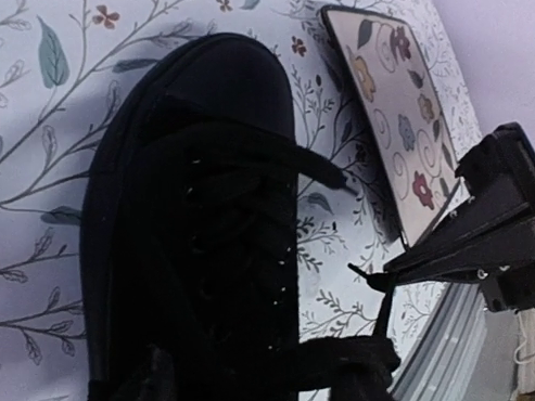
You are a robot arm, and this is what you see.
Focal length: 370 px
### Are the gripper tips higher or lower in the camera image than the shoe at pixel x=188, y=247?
lower

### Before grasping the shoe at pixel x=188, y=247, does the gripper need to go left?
yes

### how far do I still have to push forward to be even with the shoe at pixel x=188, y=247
3.6 cm

